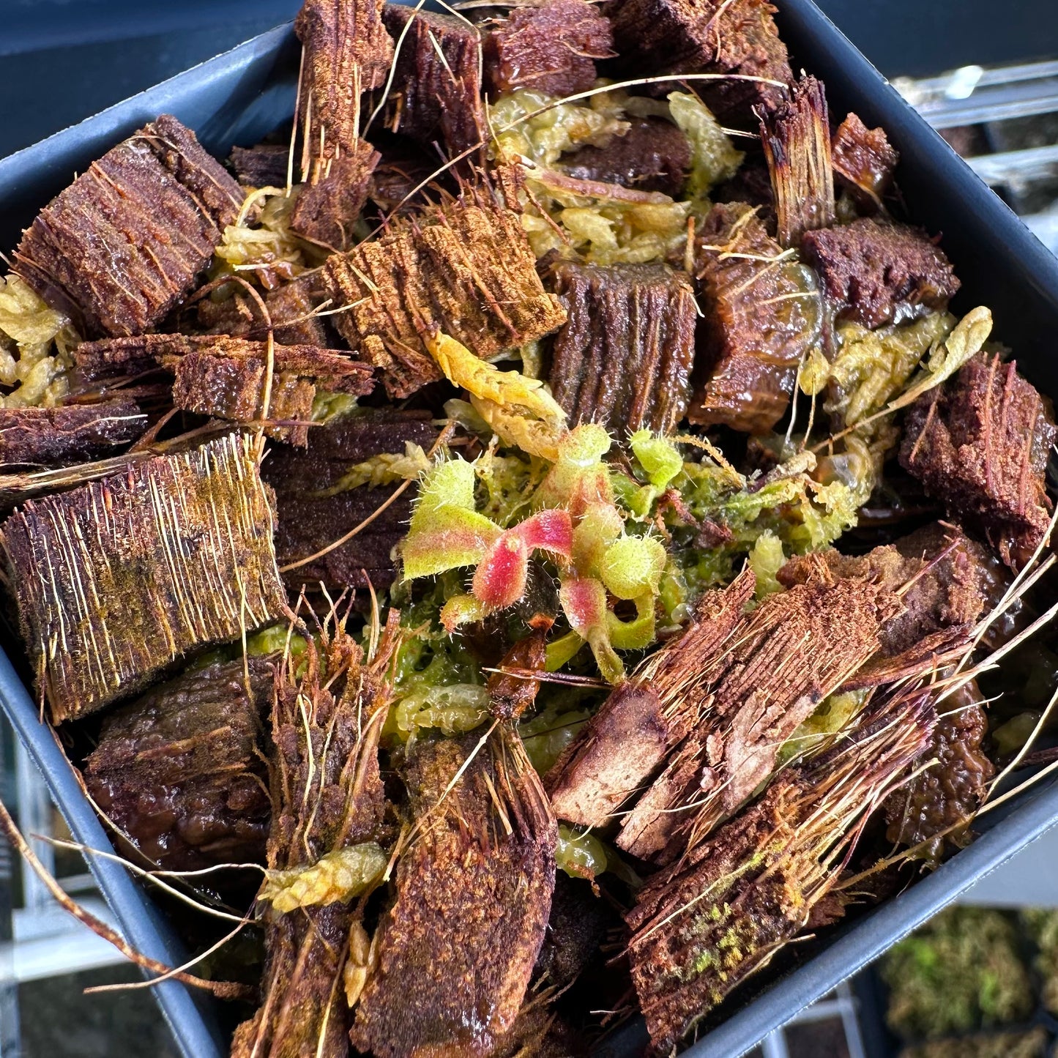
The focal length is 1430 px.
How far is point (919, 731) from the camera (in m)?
0.11
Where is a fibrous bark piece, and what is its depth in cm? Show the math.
Position in the image: (762, 873)
Opposite edges: (641, 1006), (927, 692)
Size in pixels = √((927 − 641)² + (1006 − 692)²) = 425 px
Physical size ≈ 3.0 cm
Depth = focal length × physical size / size in pixels = 1430 × 3.0 / 425 = 10.1 cm
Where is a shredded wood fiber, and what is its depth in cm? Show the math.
Position in the image: (441, 290)
Opposite edges: (335, 320), (534, 263)
Size in pixels = √((534 − 335)² + (320 − 263)²) = 207 px
Physical size ≈ 1.6 cm
Depth = focal length × physical size / size in pixels = 1430 × 1.6 / 207 = 11.1 cm
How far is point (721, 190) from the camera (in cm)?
12.3
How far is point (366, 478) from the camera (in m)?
0.11
